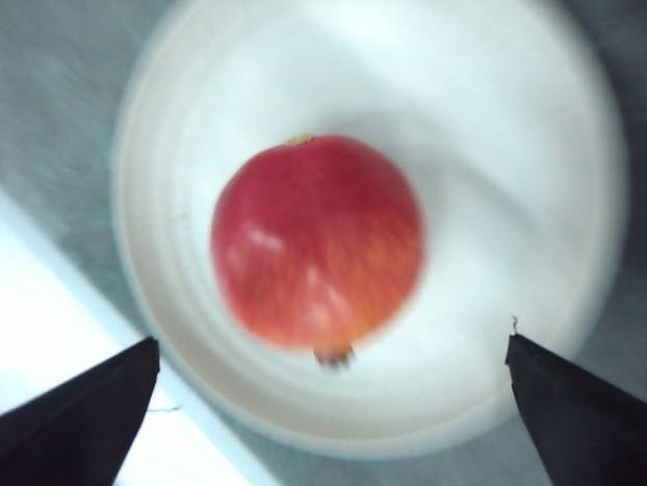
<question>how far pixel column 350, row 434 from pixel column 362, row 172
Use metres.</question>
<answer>0.120 metres</answer>
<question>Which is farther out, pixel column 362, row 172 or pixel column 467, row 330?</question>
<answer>pixel column 467, row 330</answer>
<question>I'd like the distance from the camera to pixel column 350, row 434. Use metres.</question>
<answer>0.203 metres</answer>
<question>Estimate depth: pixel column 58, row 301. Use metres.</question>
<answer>0.270 metres</answer>
